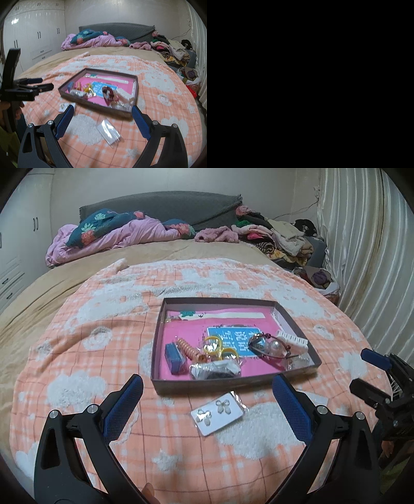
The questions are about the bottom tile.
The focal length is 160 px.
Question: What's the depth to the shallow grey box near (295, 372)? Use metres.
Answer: 0.238 metres

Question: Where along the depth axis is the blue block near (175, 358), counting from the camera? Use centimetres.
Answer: 24.1 centimetres

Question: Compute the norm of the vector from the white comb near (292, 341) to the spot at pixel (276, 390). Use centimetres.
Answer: 22.4 centimetres

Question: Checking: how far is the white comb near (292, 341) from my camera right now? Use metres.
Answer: 0.285 metres

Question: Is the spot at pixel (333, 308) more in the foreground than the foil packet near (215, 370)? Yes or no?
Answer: No

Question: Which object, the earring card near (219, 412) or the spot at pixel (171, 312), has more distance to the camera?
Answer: The spot at pixel (171, 312)

